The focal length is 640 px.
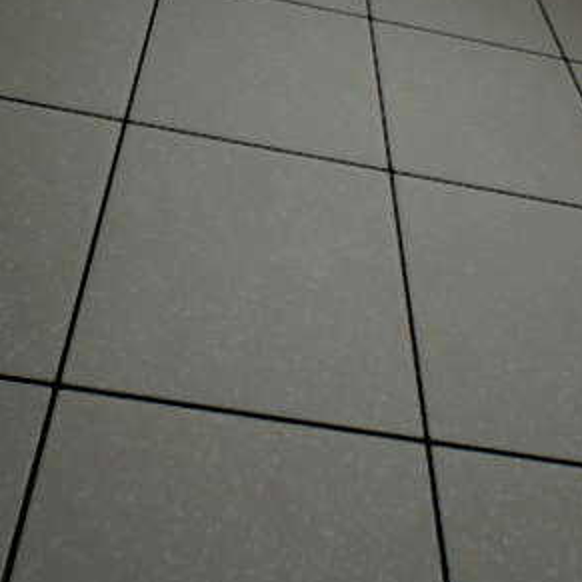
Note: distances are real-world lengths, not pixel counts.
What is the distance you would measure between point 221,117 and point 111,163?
0.24 meters

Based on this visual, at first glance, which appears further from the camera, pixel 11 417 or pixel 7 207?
pixel 7 207

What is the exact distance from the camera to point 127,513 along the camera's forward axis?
78 cm

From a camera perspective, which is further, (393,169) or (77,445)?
(393,169)

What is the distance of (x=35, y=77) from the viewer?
1.09m

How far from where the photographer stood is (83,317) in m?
0.89

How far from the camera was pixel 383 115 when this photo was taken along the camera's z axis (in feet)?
4.23

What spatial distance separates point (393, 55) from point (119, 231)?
2.62 feet

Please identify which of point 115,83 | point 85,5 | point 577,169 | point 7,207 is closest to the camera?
point 7,207

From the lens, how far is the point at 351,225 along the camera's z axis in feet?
3.64

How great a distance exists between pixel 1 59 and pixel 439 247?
866 mm

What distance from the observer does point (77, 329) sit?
0.87m

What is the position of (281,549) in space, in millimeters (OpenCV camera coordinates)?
(-18, 291, 815)

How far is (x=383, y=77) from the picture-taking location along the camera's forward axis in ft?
4.46

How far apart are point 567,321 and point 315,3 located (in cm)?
89

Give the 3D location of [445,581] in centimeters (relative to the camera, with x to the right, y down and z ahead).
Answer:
(17, 33, 85)

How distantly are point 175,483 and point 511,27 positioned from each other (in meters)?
1.40

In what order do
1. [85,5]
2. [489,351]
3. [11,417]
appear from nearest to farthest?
[11,417] → [489,351] → [85,5]

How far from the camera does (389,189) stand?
1181mm

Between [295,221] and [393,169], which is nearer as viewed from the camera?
[295,221]

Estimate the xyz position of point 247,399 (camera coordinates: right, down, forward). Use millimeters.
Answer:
(-64, 137, 896)

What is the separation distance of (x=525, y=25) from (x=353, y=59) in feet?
1.85

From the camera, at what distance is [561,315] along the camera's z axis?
1.13 meters
